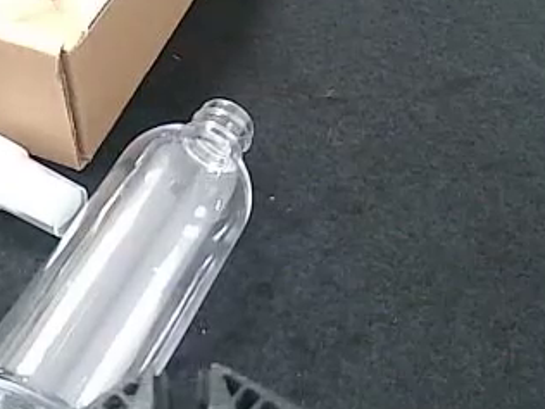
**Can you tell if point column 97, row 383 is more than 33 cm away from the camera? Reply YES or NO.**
NO.

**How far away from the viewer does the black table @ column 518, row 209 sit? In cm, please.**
25

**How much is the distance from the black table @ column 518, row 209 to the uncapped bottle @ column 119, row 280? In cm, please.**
13

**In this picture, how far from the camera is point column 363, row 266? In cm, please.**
24

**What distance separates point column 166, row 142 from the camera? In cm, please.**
22

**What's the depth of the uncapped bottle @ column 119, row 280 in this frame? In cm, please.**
19

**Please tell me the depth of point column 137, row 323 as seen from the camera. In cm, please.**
19

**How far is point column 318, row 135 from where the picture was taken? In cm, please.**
27

